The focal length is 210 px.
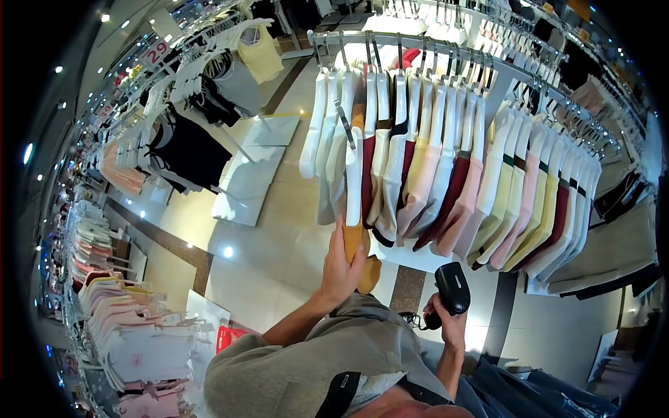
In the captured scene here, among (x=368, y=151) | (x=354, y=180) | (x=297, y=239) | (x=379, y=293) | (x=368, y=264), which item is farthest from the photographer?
(x=297, y=239)

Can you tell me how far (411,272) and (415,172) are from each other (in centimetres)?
127.2

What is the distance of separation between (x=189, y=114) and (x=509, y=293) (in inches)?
111.11

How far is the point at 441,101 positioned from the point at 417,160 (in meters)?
0.127

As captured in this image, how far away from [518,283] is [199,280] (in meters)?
3.070

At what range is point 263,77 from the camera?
121.0cm

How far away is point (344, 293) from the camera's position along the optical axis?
1.180ft

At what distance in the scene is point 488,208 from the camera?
337 millimetres

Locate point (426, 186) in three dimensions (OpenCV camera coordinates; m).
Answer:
(0.145, -0.068, 0.361)

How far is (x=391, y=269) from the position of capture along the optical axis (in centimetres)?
151.0

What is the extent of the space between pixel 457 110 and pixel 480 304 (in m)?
1.872

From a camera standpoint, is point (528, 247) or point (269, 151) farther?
point (269, 151)

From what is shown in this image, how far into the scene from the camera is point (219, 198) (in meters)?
1.956

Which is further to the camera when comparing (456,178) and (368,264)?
(368,264)

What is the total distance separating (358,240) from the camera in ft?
1.228

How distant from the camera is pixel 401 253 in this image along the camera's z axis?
1586 mm

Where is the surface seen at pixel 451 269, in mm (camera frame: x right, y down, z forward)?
(203, 86, 368)

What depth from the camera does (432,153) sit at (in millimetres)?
348

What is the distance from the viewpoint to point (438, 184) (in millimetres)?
360

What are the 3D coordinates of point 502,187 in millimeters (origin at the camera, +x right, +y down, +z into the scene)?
(294, -70, 319)

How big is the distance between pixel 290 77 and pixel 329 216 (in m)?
3.437

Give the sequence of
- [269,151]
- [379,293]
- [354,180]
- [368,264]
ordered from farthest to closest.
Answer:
[269,151] → [379,293] → [368,264] → [354,180]

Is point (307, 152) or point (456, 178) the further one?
point (307, 152)
